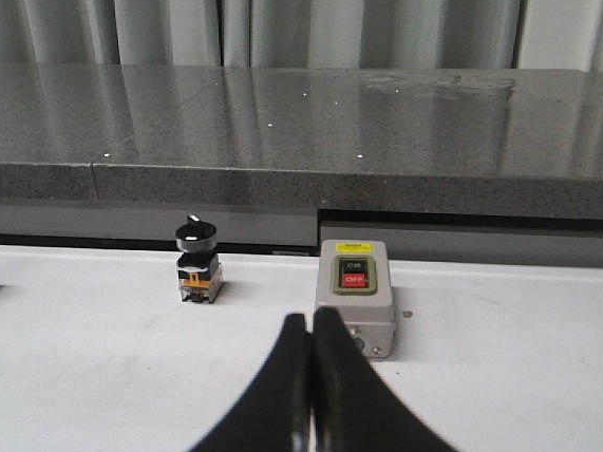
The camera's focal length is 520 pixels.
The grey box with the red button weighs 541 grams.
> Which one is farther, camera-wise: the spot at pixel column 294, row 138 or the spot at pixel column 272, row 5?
The spot at pixel column 272, row 5.
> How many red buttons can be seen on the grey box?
One
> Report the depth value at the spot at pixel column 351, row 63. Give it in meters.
About 1.064 m.
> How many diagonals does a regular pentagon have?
A regular pentagon has five diagonals.
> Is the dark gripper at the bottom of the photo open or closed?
The gripper looks closed, or very nearly so.
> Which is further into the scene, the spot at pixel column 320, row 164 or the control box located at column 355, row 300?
The spot at pixel column 320, row 164.
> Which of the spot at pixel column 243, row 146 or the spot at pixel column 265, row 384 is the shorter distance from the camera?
The spot at pixel column 265, row 384.
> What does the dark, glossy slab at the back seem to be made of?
Polished stone, such as granite
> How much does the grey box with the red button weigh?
It weighs 541 grams.
